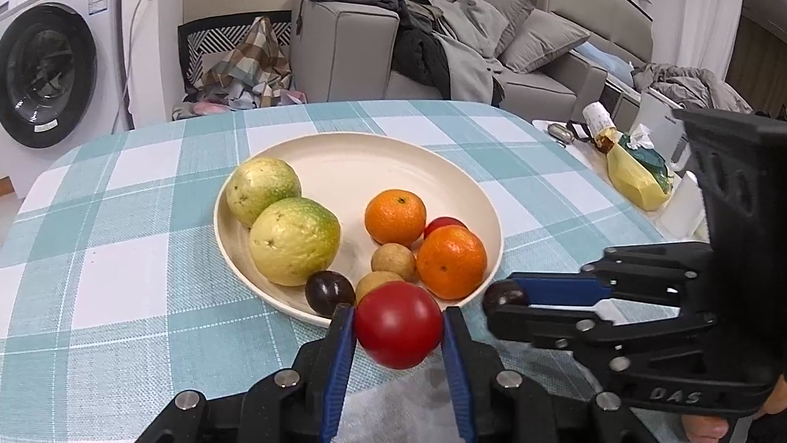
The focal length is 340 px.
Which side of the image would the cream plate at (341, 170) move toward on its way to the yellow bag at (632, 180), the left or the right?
right

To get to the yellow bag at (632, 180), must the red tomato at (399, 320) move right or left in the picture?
right

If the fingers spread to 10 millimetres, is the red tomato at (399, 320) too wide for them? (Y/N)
Y

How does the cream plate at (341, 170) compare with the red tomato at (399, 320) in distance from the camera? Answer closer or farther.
farther

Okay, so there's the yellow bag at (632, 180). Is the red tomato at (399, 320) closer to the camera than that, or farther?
closer

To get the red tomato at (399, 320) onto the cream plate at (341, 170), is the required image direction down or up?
up

